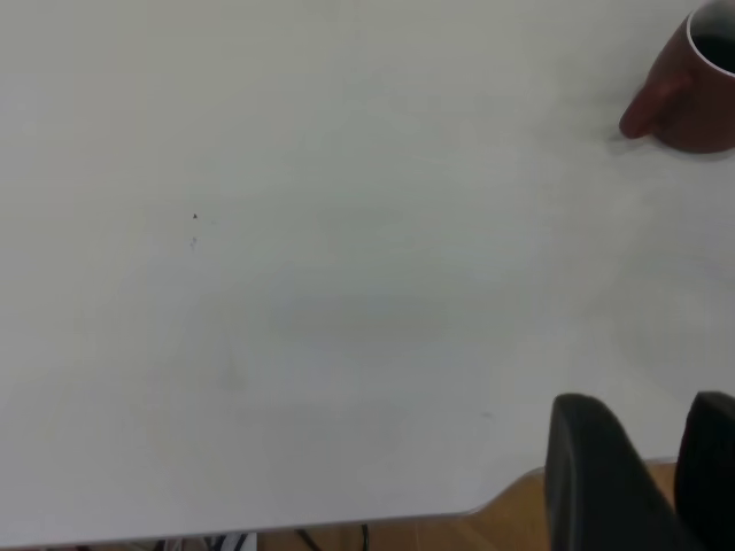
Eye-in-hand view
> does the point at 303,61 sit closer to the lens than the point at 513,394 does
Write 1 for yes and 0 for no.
0
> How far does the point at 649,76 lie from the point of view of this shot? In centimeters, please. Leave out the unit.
55.8
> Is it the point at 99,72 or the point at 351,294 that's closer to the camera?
point at 351,294
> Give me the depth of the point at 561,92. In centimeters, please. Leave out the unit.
59.5
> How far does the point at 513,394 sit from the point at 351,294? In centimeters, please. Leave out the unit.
13.6
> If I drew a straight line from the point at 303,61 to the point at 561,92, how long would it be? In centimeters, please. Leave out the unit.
22.1
